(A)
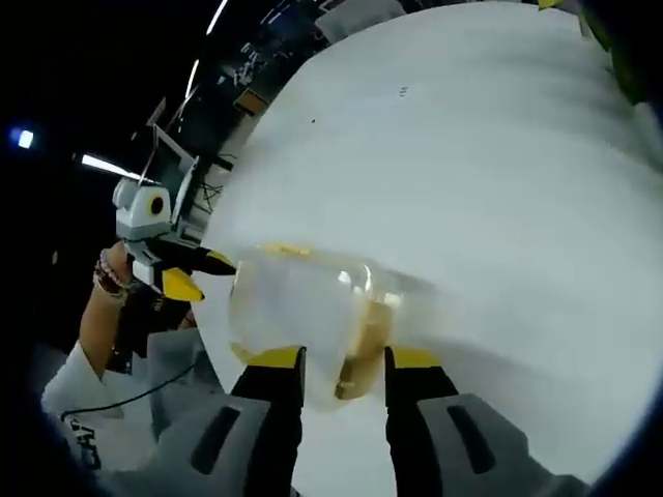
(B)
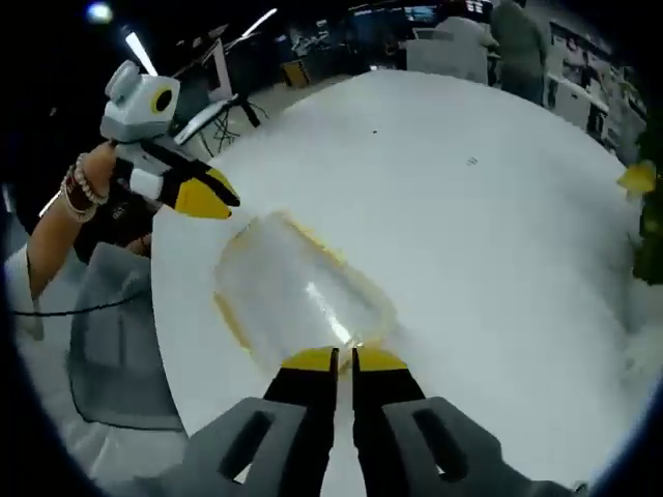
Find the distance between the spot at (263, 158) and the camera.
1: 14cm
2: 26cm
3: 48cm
3
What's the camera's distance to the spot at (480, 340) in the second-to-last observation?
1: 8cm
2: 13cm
2
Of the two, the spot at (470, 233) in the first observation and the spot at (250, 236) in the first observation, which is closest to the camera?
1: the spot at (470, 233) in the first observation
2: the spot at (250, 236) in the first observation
1
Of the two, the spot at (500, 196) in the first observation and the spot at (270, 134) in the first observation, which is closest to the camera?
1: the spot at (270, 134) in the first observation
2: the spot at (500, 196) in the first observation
2
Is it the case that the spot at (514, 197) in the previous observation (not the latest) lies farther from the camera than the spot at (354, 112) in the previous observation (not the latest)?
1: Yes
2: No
2
